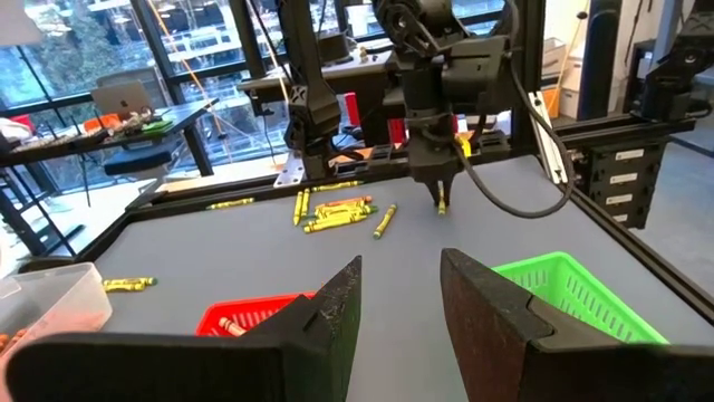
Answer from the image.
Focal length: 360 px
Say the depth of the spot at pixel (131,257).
Roughly 55.3cm.
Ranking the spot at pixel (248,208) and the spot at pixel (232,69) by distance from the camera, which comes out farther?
The spot at pixel (232,69) lies farther out.
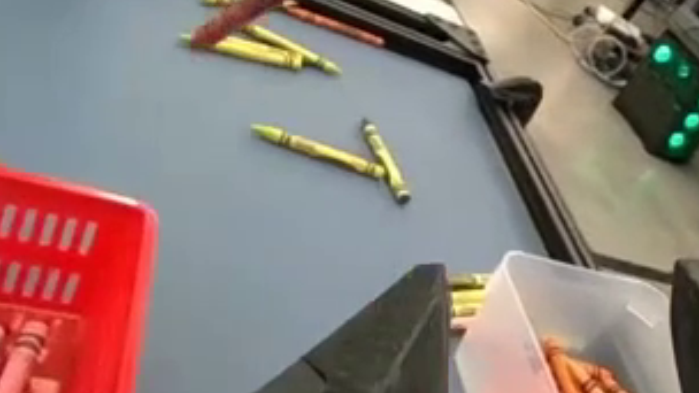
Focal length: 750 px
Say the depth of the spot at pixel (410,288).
Roughly 9.6cm.
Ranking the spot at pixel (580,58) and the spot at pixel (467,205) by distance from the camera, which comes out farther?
The spot at pixel (580,58) lies farther out.
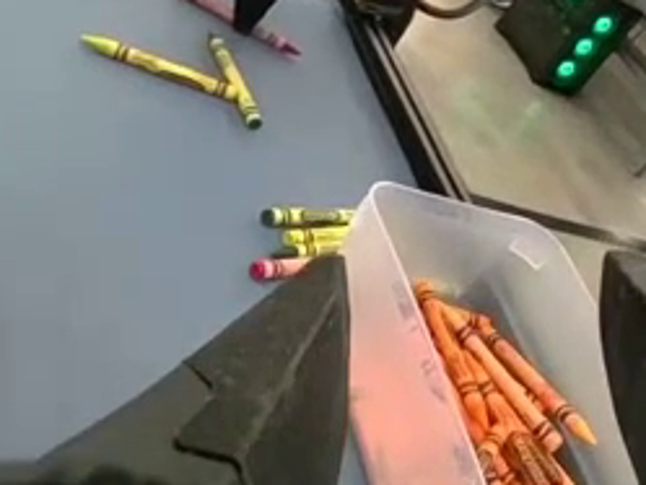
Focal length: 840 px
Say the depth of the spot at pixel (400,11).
Roughly 68.8cm.
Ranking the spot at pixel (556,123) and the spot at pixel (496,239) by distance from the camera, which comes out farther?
The spot at pixel (556,123) lies farther out.
